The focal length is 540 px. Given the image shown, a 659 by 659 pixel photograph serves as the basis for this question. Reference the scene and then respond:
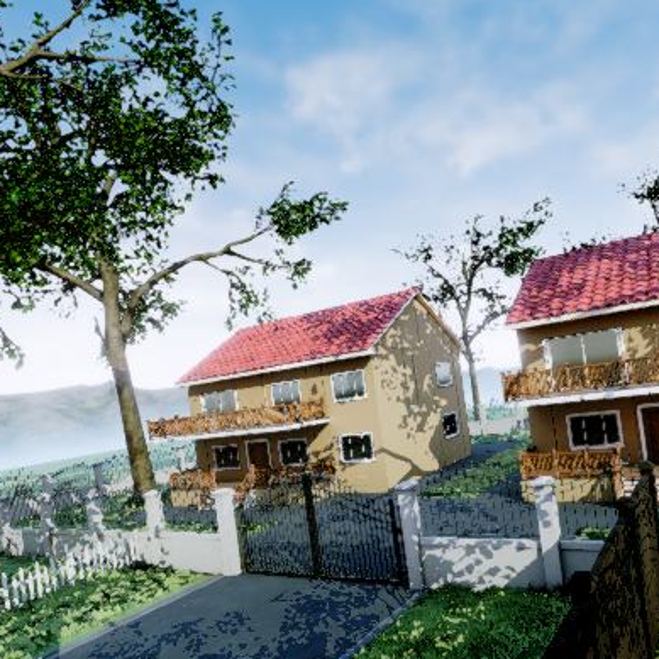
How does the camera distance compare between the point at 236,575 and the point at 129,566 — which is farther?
the point at 129,566

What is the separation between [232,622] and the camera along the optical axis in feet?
40.6

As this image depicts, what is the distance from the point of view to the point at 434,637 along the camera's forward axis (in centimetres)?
949

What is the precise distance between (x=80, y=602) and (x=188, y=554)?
3.03 m

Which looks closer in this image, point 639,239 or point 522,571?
point 522,571

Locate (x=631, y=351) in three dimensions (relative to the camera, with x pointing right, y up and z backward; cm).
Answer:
(1107, -83, -1844)

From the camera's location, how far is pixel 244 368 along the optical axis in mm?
29721

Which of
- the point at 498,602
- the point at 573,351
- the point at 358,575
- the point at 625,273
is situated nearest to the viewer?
the point at 498,602

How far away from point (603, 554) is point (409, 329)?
919 inches

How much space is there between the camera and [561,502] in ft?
58.4

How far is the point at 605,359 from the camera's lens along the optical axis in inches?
967

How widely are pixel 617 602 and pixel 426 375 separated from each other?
2380 centimetres

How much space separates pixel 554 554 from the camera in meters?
10.3

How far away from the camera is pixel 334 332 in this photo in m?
28.7

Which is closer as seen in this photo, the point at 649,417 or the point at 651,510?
the point at 651,510

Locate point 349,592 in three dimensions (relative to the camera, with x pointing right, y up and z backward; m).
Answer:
(0.53, -6.50, -12.90)

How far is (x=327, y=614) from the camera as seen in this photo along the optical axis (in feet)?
38.8

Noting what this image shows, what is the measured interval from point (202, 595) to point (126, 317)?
2297cm

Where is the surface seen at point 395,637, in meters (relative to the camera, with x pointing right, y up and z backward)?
(1.27, -5.94, -9.85)

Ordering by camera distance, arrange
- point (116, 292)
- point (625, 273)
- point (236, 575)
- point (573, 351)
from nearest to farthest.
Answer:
point (236, 575) → point (625, 273) → point (573, 351) → point (116, 292)

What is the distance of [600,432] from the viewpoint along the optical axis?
18992mm

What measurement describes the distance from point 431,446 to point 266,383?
9428 mm

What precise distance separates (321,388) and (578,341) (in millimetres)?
13046
